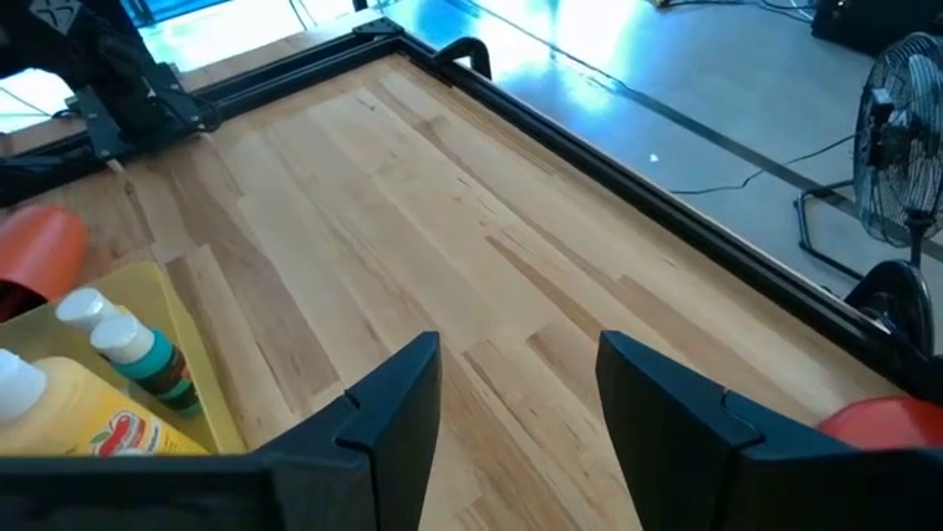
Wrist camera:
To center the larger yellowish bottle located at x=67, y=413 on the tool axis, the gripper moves 21.1 centimeters left and 9.1 centimeters down.
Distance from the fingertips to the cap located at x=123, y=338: 30.1 centimeters.
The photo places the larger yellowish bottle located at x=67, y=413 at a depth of 22.8 centimeters.
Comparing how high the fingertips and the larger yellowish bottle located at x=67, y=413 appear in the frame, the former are higher.
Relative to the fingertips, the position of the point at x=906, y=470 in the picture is lower.
